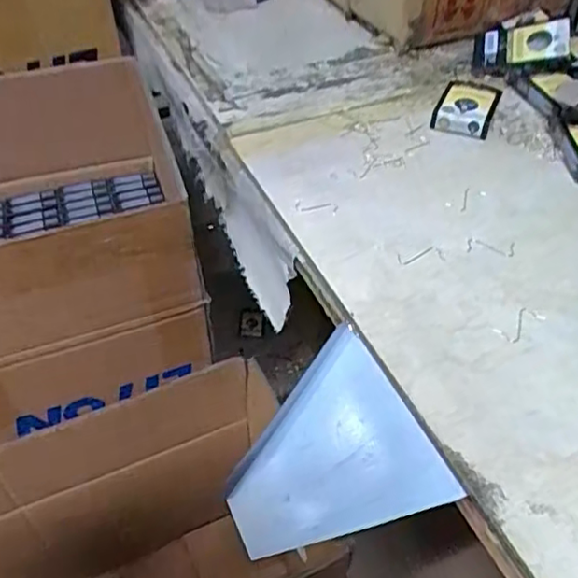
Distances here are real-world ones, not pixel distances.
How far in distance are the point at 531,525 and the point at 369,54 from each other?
55.0cm

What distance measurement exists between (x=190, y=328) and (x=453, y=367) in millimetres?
382

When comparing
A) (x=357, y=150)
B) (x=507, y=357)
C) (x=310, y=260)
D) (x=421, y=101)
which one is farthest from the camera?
(x=421, y=101)

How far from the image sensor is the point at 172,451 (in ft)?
2.734

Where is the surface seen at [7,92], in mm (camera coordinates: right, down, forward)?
(-354, -247, 786)

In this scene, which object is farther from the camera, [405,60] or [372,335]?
[405,60]

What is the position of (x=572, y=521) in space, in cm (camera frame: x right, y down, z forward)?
(15.4, 12.6, 33.6)

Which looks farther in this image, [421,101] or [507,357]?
[421,101]

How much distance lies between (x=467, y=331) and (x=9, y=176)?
28.12 inches

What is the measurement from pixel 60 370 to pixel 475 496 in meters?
0.488

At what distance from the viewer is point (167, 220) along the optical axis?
594mm

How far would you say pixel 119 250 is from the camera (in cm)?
60.3

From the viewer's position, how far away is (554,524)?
1.100 feet

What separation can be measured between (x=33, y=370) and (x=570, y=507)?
540mm

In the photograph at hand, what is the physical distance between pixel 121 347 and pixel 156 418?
0.411 feet

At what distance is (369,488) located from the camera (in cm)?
38.5

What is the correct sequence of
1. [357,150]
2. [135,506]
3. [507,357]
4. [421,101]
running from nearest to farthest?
1. [507,357]
2. [357,150]
3. [421,101]
4. [135,506]

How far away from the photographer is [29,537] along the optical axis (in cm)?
81.1

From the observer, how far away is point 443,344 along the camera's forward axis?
0.421 meters

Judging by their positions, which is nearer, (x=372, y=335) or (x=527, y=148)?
(x=372, y=335)

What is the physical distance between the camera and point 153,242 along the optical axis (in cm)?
60.9

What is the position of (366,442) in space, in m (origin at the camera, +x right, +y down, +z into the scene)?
(0.050, 0.099, 0.402)

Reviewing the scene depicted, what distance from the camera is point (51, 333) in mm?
641
